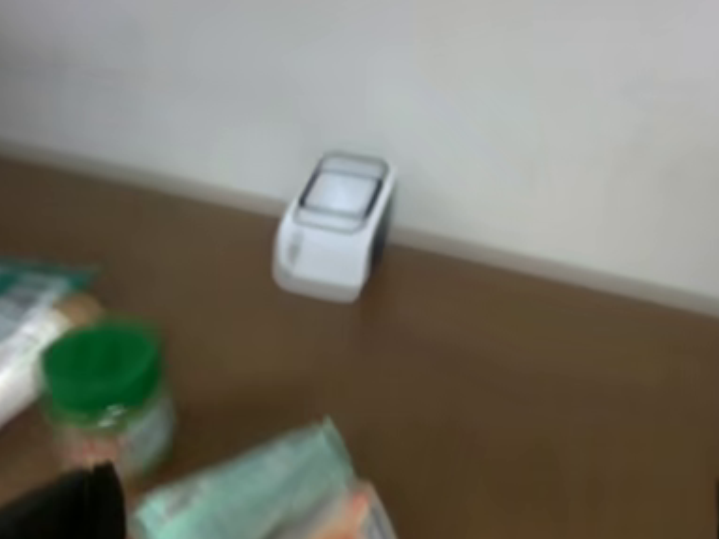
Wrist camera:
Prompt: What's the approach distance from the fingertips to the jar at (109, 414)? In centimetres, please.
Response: 22 cm.

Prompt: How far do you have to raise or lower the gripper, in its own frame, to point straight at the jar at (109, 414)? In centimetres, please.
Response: 15 cm down.

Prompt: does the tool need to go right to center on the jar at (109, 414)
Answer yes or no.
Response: No.

